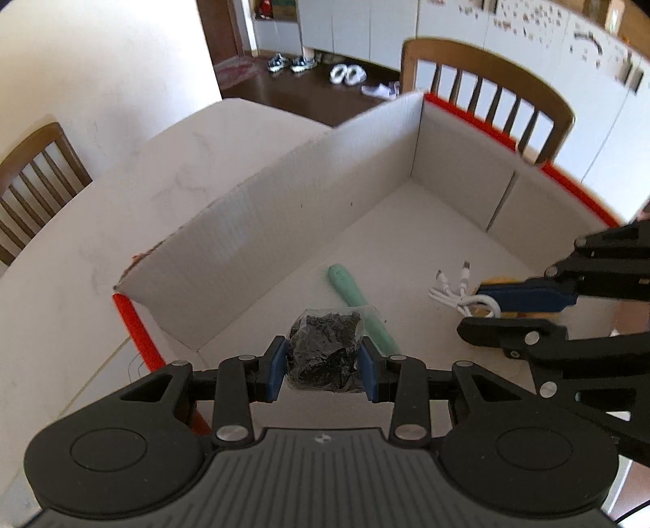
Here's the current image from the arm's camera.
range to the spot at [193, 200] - 32.2 cm.
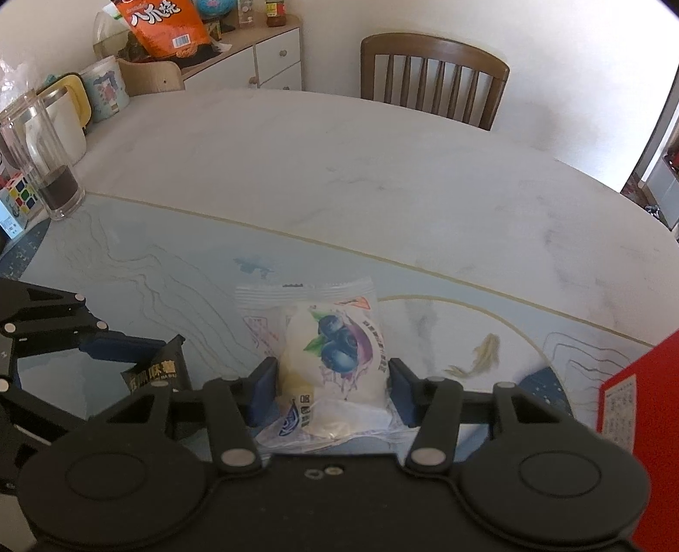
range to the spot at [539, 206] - 32.0 cm.
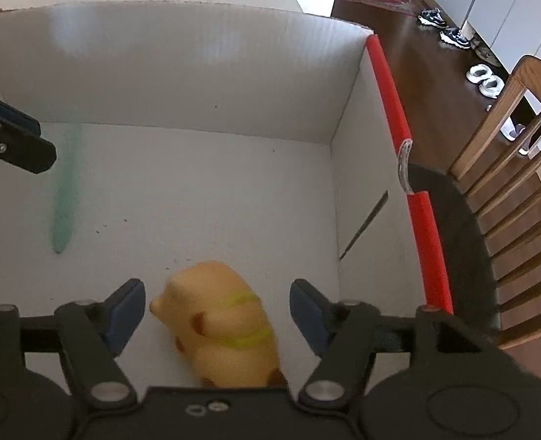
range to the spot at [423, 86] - 170.0 cm.
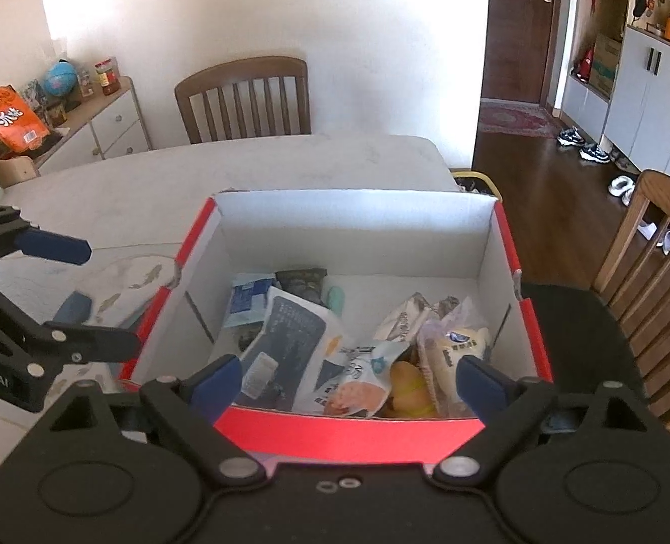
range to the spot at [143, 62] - 110.9 cm.
